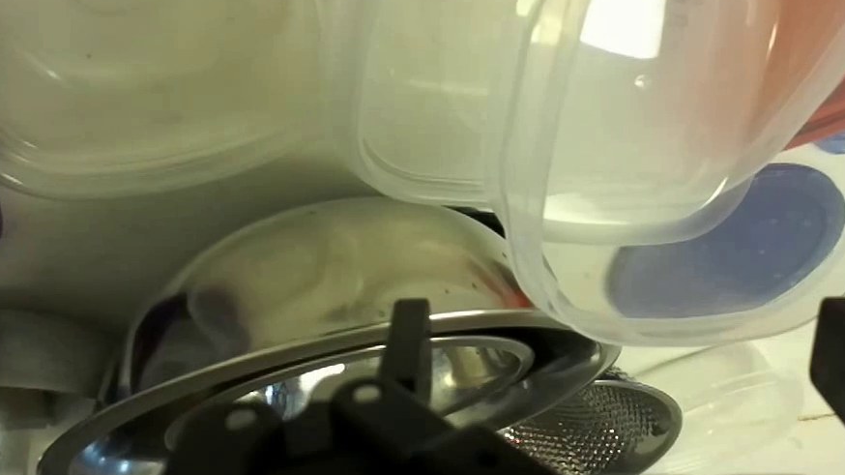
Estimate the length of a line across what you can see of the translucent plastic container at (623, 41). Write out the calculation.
True size ~ 22.9 cm
Opposite edges: (343, 75), (843, 75)
Apparent size = 843 - 343 = 500 px
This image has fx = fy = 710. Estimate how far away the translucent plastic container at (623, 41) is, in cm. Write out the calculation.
Distance = focal length * true size / apparent size = 710 * 22.9 / 500 = 32.5 cm
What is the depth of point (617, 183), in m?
0.32
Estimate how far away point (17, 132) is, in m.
0.33
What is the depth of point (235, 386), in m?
0.26
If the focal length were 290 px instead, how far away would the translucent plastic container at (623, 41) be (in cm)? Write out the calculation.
Distance = focal length * true size / apparent size = 290 * 22.9 / 500 = 13.3 cm
